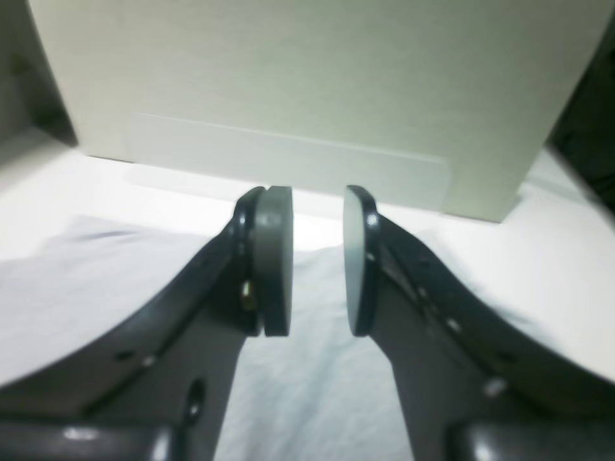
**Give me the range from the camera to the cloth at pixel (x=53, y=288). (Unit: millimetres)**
419

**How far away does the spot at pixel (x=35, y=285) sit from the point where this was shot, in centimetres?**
42.0

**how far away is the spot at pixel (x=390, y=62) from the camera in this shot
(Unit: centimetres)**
42.2

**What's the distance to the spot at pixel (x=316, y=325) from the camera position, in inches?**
15.5

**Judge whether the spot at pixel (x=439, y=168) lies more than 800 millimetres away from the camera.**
no

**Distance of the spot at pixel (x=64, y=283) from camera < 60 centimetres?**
yes

